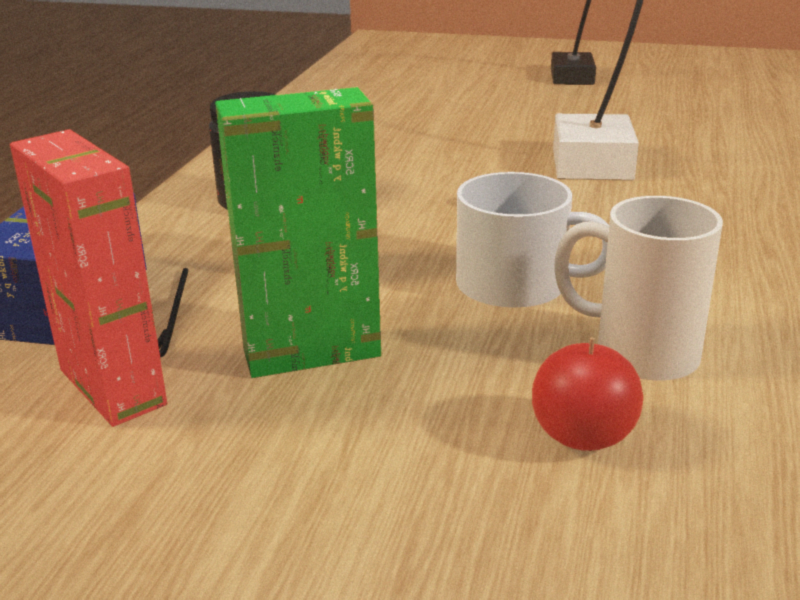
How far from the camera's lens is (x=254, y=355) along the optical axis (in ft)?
2.098

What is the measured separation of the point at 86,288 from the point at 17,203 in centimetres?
268.0

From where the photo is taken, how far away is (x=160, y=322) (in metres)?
0.716

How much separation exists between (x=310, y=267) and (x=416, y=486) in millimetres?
161

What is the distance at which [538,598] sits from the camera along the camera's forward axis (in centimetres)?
47.2

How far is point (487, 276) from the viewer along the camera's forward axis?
72.1cm

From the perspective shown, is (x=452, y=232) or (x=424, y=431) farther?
(x=452, y=232)

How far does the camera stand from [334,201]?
0.604 metres

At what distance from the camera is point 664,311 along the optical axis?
0.612 metres

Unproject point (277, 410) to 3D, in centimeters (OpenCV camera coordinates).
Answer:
(-7.8, 7.1, 61.5)

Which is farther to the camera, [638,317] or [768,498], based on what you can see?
[638,317]

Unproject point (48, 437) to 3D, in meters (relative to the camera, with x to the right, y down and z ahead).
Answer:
(-0.217, 0.085, 0.594)

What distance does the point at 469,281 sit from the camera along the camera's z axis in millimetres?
736

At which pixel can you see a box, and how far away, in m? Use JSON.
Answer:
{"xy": [92, 272], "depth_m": 0.553}

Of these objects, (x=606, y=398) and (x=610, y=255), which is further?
(x=610, y=255)

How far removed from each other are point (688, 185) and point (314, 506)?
1.842ft

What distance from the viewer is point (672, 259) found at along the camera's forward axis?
1.950ft

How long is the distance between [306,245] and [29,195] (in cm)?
17.0
